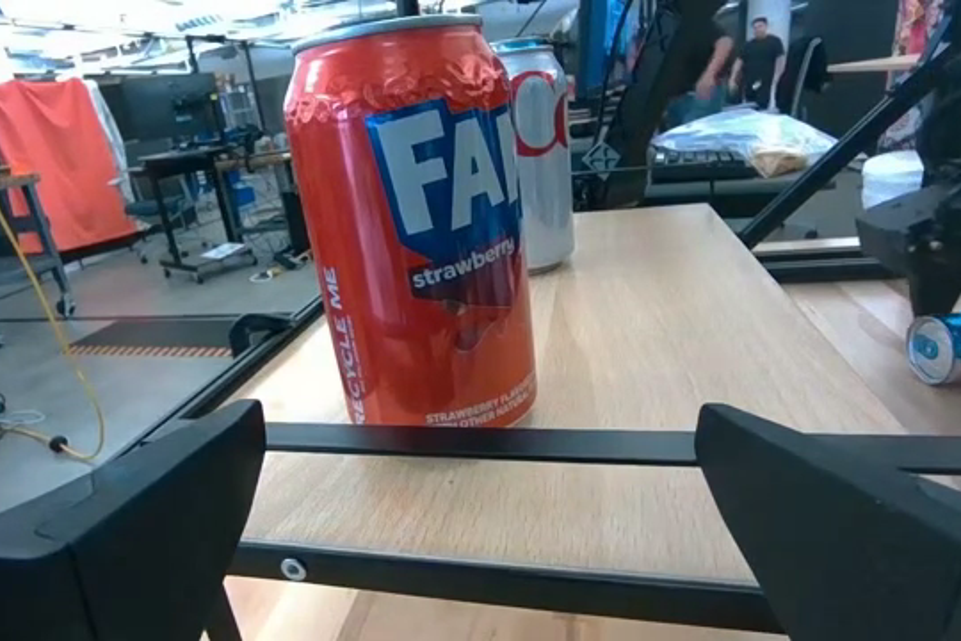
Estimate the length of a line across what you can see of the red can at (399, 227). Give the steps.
Physical size ≈ 7.1 cm
Endpoints: (310, 238), (520, 214)
Apparent size = √((520 − 310)² + (238 − 214)²) = 211 px
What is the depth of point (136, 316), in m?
3.961
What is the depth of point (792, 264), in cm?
71.3
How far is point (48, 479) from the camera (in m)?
2.250
